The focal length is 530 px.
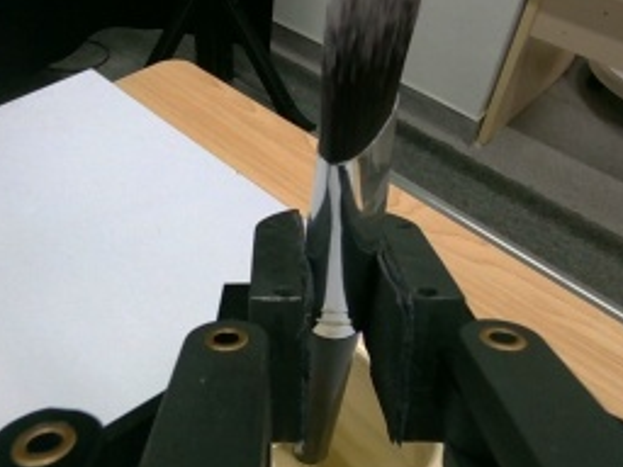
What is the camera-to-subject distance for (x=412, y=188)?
1.35 metres

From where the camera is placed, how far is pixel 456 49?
1347mm

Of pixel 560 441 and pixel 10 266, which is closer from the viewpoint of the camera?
pixel 560 441

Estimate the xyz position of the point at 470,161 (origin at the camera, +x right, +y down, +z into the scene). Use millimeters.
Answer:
(426, -194, 1438)

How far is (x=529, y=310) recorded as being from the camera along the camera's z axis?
14.25 inches

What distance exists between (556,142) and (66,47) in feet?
4.61

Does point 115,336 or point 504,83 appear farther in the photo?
point 504,83

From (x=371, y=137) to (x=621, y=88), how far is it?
1763 millimetres

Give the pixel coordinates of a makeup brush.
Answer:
(354, 161)

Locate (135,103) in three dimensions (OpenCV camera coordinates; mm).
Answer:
(-153, -113, 447)

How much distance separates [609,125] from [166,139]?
1.56 m

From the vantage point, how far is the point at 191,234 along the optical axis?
13.94 inches

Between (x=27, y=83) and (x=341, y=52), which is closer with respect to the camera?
(x=341, y=52)

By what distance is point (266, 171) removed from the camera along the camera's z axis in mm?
435

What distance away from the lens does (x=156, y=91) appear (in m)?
0.50

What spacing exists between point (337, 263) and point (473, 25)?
1.35m

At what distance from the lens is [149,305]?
314 millimetres

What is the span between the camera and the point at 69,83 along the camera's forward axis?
18.07 inches
